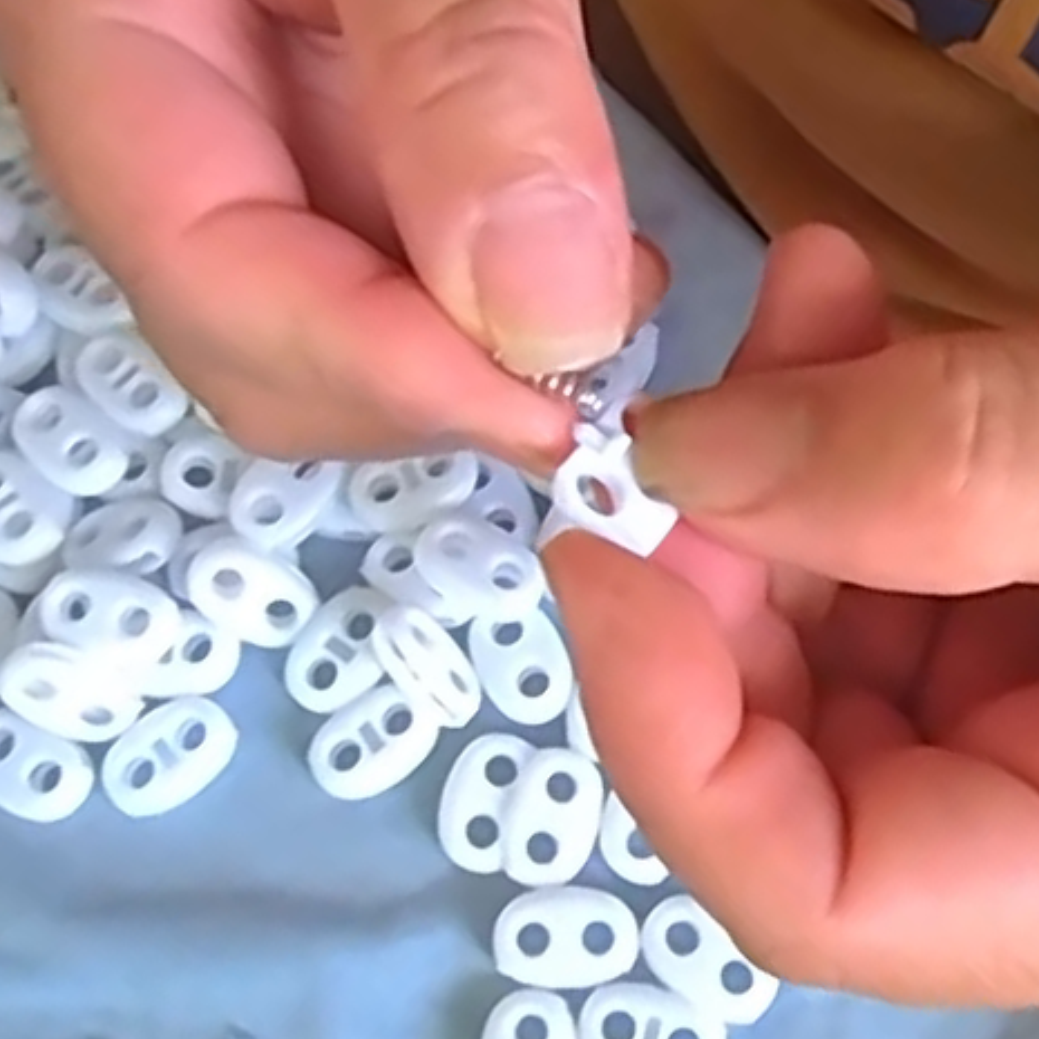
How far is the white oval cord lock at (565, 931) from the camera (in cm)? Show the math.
Edge pixels: (492, 937), (638, 937)
Physical span ≈ 2.3 cm
Apparent span = 638 - 492 = 146 px
Focal length ≈ 1270 px
Depth = focal length * physical span / apparent span = 1270 * 2.3 / 146 = 20.0 cm
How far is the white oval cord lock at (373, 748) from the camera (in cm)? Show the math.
Edge pixels: (411, 701), (323, 790)
Physical span ≈ 2.1 cm
Apparent span = sqrt((411 - 323)^2 + (790 - 701)^2) = 125 px
Depth = focal length * physical span / apparent span = 1270 * 2.1 / 125 = 21.3 cm
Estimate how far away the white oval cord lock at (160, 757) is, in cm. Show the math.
Edge pixels: (111, 802), (225, 712)
Physical span ≈ 2.4 cm
Apparent span = sqrt((225 - 111)^2 + (802 - 712)^2) = 145 px
Depth = focal length * physical span / apparent span = 1270 * 2.4 / 145 = 21.0 cm
